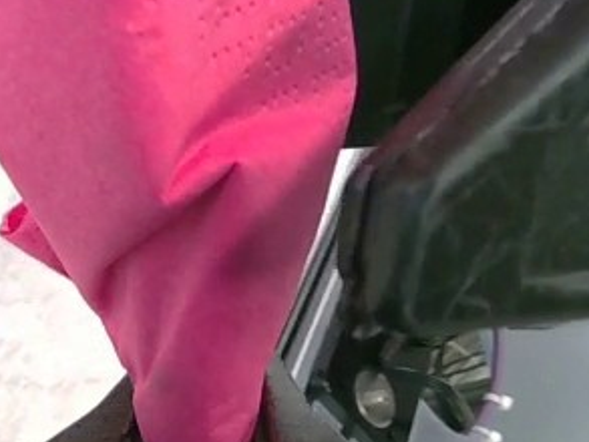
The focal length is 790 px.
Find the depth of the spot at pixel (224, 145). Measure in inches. 3.1 inches
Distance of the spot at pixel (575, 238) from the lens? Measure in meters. 0.067 meters
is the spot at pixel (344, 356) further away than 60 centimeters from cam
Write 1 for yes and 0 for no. 0
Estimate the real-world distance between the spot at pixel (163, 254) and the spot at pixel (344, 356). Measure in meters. 0.314 meters
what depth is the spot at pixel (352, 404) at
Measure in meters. 0.377 meters
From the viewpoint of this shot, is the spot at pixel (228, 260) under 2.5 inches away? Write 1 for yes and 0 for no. 0
